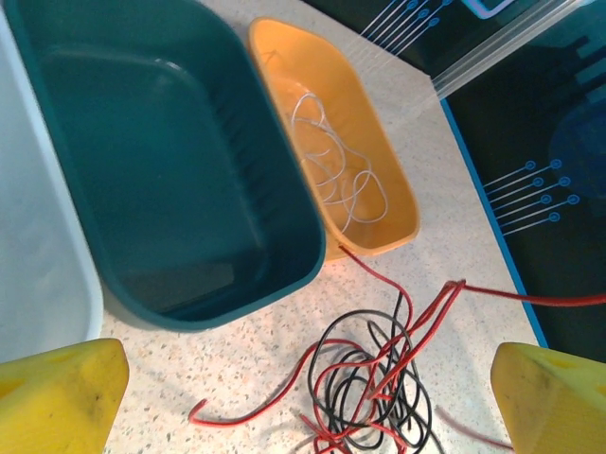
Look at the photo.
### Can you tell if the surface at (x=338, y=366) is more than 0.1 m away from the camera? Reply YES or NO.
YES

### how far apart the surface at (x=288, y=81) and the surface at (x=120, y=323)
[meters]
roughly 0.321 m

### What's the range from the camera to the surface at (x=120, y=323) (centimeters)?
roughly 22.9 cm

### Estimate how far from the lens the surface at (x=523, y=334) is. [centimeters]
roughly 61.1 cm

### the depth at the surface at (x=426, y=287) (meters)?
roughly 0.473 m

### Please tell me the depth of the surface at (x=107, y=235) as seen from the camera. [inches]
roughly 9.5 in

